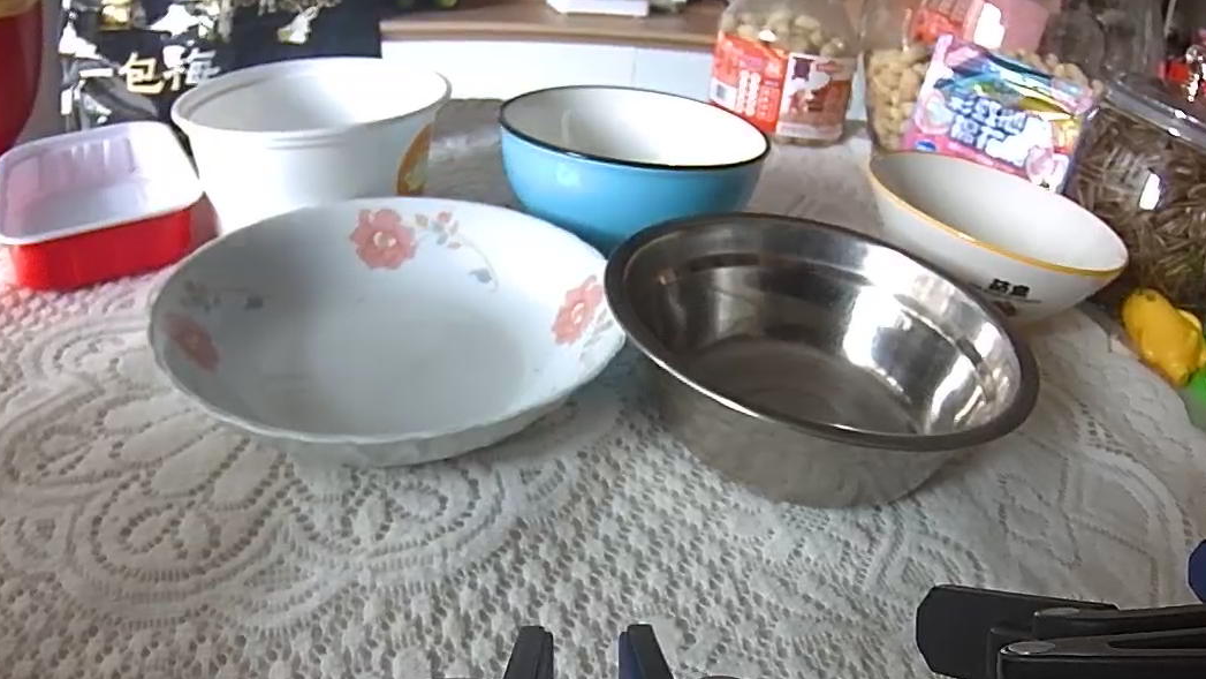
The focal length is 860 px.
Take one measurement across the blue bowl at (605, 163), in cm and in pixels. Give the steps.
Actual size ≈ 12.4 cm
Edges: (505, 168), (760, 168)
Size in pixels = 760 - 505 = 255 px
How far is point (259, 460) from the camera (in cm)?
29.9
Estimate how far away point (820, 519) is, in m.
0.30
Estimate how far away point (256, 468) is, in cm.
29.5
